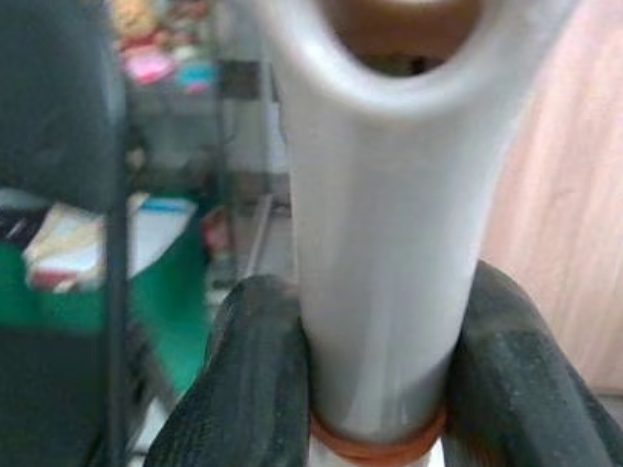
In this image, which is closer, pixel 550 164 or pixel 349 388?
pixel 349 388

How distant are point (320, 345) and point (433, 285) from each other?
1.8 cm

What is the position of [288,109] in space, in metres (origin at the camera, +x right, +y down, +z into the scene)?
(-0.002, -0.012, 0.061)

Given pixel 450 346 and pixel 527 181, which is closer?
pixel 450 346

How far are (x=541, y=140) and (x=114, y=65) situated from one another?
47.2cm

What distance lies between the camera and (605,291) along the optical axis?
0.82 metres

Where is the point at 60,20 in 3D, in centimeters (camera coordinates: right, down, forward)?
(-16.6, -14.0, 42.3)

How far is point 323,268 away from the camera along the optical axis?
0.07 meters

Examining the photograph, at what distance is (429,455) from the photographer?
0.296 feet

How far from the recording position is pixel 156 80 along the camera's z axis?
96.1cm

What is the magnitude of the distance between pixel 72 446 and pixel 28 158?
0.23m

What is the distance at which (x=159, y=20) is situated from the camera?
1033mm

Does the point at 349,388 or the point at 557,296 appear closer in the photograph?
the point at 349,388

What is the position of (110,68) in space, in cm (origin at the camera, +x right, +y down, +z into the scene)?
(-13.4, -11.0, 42.5)

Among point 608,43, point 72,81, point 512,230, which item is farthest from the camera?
point 512,230

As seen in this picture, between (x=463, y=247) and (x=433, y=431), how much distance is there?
3.2cm

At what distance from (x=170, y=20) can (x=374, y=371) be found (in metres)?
1.05

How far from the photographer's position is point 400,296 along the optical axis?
6.6cm

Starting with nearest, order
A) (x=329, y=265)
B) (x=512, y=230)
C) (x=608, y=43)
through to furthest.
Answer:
(x=329, y=265)
(x=608, y=43)
(x=512, y=230)

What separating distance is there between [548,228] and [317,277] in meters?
0.76

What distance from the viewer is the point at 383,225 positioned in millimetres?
61

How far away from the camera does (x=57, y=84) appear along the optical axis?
429mm

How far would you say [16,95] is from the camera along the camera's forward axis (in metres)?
0.44
